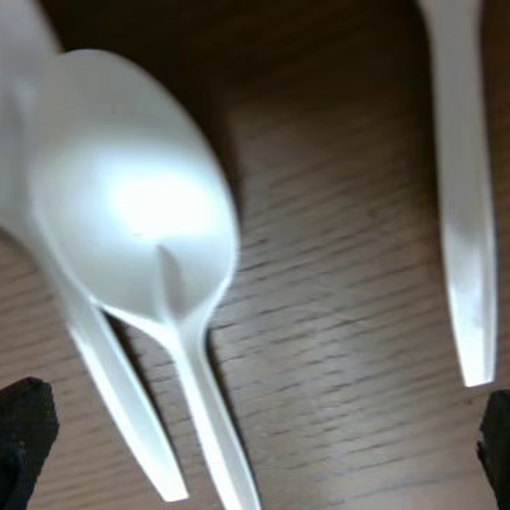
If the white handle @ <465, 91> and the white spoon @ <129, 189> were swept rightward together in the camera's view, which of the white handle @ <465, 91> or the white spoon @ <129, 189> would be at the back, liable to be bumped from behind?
The white spoon.
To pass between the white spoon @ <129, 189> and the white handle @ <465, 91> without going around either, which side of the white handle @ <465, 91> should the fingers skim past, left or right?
Left.
